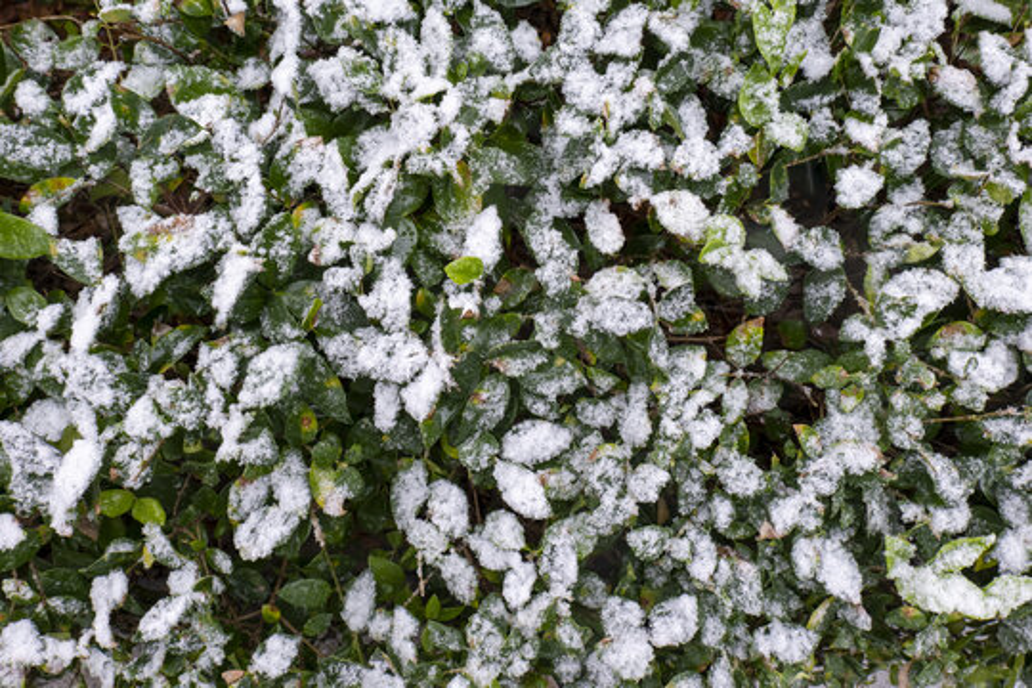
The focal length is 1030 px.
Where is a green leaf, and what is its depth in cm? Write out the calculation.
Location: (757, 96)
Opposite edges: (757, 125), (759, 64)
Apparent size = √((759 − 757)² + (125 − 64)²) = 61 px
Physical size ≈ 3.4 cm
Depth = focal length × physical size / apparent size = 1030 × 3.4 / 61 = 57.4 cm
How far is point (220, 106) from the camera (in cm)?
58.1
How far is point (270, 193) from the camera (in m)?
0.574
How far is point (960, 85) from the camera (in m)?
0.593
